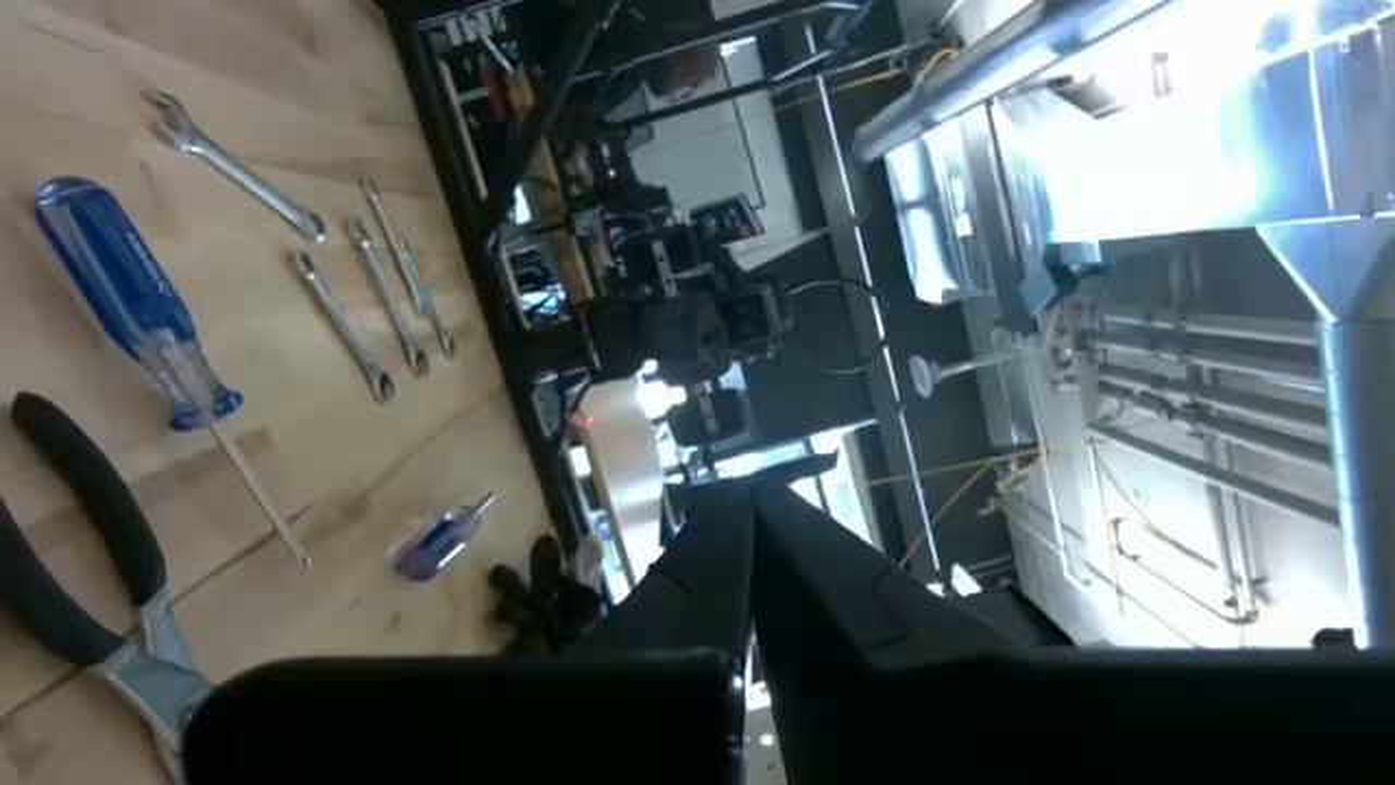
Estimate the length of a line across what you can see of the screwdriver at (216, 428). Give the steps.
Actual size ≈ 18.1 cm
Opposite edges: (54, 179), (307, 566)
Apparent size = √((307 - 54)² + (566 - 179)²) = 462 px
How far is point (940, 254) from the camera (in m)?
3.83
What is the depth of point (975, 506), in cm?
408.1
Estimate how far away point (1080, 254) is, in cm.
289.1
